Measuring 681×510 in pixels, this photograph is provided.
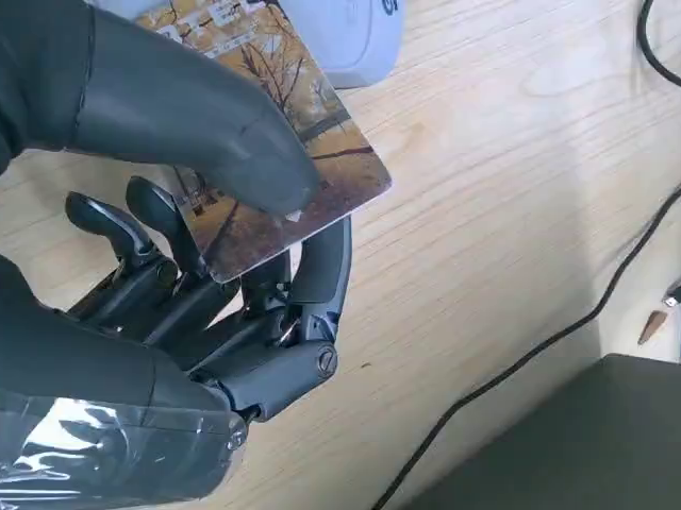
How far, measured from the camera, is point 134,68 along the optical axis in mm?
74

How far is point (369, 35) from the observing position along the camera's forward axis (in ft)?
0.616

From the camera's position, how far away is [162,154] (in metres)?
0.077

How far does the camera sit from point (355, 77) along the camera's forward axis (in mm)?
191

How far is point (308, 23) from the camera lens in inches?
6.82

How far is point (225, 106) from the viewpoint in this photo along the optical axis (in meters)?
0.076

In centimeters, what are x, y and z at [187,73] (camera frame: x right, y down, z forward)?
(-2.6, -3.1, 7.6)

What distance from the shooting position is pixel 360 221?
228 mm

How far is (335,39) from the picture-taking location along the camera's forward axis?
0.181 m
